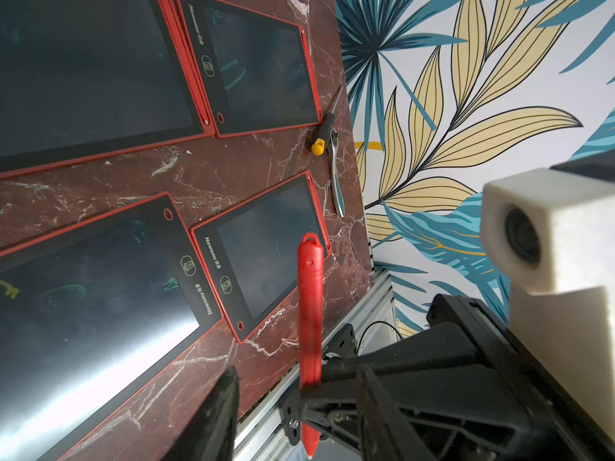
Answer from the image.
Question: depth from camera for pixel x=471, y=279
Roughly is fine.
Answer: 56 centimetres

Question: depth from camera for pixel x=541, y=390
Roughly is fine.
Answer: 11 centimetres

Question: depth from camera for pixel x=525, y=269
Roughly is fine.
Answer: 9 centimetres

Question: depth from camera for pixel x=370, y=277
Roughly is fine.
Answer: 59 centimetres

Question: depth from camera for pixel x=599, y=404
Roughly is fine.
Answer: 9 centimetres

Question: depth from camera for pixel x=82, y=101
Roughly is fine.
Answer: 20 centimetres

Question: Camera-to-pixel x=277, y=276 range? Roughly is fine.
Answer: 36 centimetres

